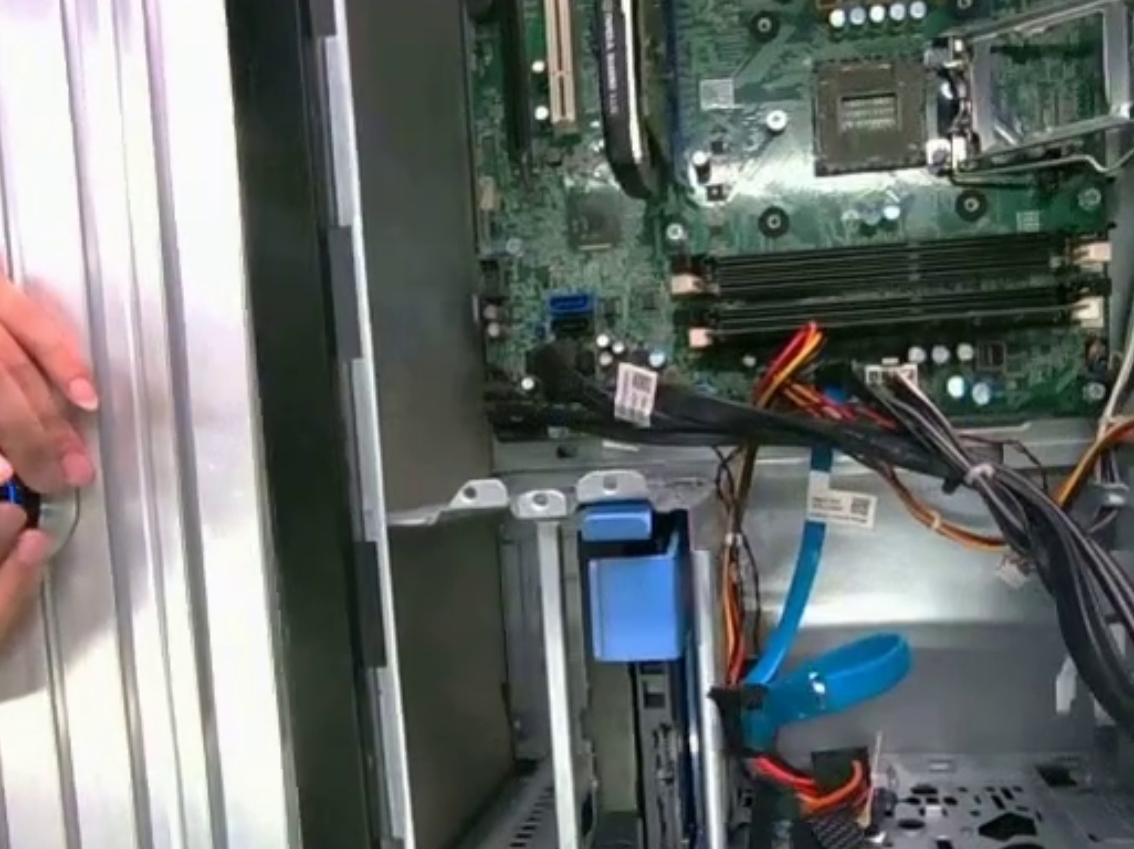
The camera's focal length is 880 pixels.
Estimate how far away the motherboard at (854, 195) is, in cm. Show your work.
True size ≈ 24.3 cm
Edges: (475, 203), (1107, 191)
Size in the image = √((1107 - 475)² + (203 - 191)²) = 632 px
Depth = focal length × true size / size in the image = 880 × 24.3 / 632 = 33.8 cm
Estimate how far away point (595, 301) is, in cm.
35.3
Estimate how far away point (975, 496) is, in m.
0.35
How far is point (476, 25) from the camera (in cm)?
35.1
